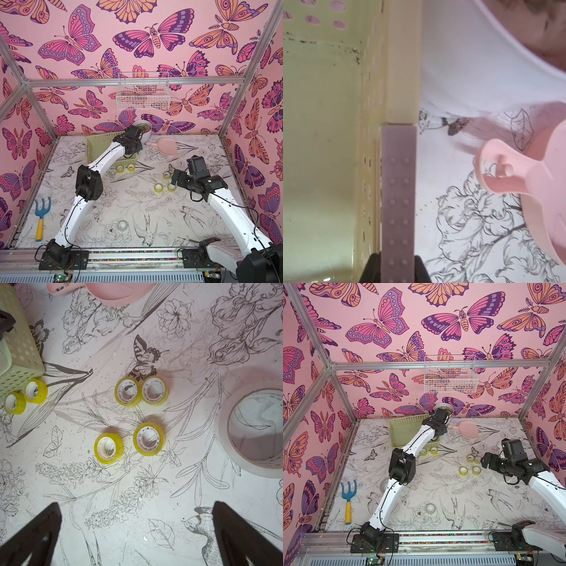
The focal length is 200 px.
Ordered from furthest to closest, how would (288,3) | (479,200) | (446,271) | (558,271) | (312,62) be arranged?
(558,271), (479,200), (446,271), (312,62), (288,3)

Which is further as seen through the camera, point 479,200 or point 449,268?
point 479,200

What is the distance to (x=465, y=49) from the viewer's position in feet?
0.275

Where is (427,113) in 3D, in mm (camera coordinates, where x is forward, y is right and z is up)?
(182, 1, 23)

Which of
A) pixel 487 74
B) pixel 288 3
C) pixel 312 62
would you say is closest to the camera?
pixel 487 74

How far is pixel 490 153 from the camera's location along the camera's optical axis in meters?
0.160

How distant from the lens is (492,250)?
189mm

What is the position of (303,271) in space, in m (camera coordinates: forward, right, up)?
(0.126, -0.084, -0.085)

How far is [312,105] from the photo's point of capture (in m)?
0.140

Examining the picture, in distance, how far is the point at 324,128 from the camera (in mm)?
141

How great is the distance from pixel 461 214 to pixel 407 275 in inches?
4.96

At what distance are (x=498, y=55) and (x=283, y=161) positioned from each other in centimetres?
14.1

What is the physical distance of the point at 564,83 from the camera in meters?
0.079

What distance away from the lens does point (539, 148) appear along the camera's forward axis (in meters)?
0.207

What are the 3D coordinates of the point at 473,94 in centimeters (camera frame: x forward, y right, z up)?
(10.7, 2.4, 2.2)

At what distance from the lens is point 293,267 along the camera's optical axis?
0.408 ft

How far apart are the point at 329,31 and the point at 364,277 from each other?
14.4 cm

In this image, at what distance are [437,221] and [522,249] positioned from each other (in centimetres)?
9.3

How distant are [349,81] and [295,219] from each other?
101 mm

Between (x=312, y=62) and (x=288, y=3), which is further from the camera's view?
(x=312, y=62)

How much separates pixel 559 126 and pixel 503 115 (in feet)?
0.184

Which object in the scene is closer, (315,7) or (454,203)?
(315,7)

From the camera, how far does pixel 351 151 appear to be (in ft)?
0.471
